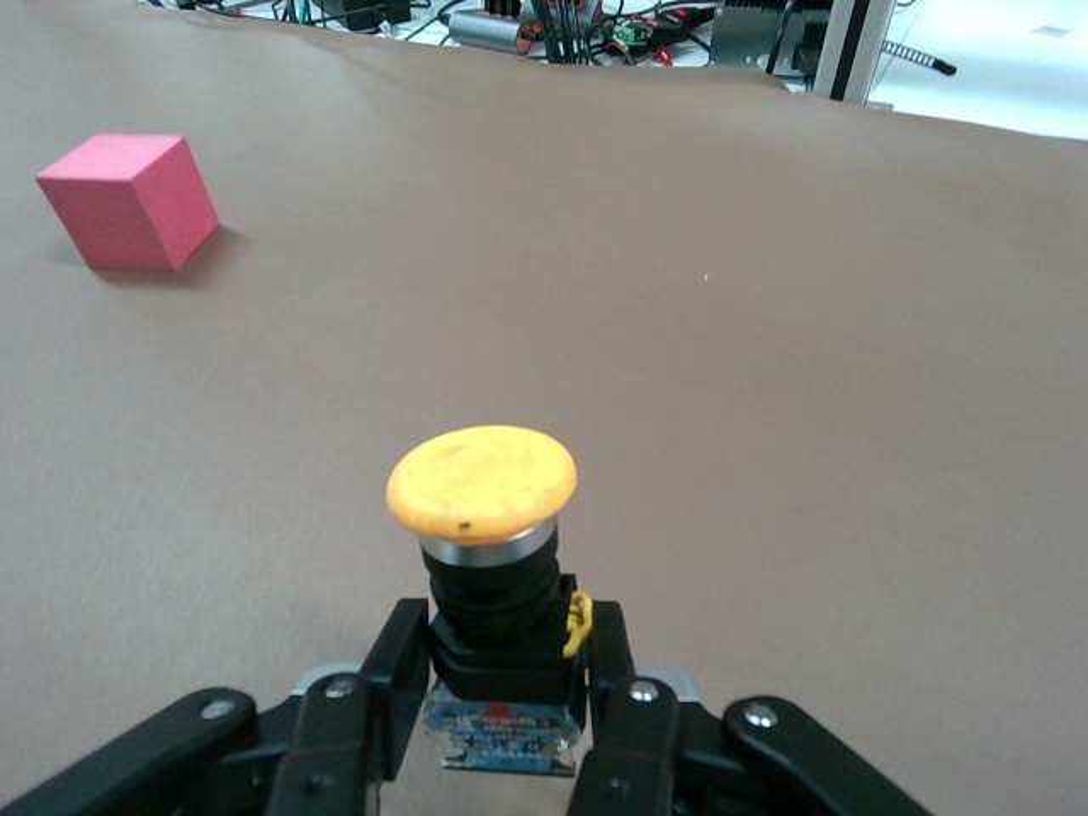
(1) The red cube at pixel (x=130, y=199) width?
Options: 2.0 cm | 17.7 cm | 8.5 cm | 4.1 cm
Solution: 8.5 cm
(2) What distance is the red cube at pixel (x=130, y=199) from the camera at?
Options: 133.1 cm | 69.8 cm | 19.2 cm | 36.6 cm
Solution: 36.6 cm
